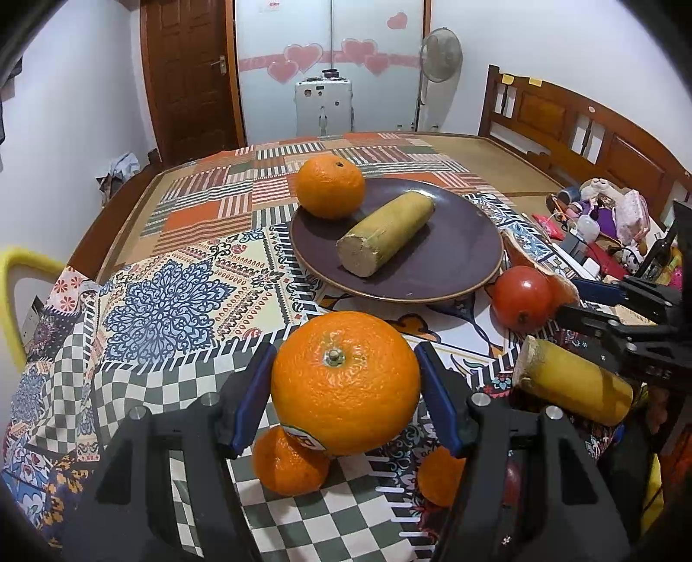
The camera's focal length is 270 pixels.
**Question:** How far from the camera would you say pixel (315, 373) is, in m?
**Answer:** Pixel (315, 373) sits about 0.087m away.

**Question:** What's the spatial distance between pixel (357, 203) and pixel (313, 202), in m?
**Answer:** About 0.041m.

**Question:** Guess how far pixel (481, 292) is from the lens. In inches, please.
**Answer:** About 8.0in.

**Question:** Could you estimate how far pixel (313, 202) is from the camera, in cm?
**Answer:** Roughly 22.6cm.

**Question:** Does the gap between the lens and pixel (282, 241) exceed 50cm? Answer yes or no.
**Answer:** No

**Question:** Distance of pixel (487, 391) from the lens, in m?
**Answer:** It's about 0.140m away.

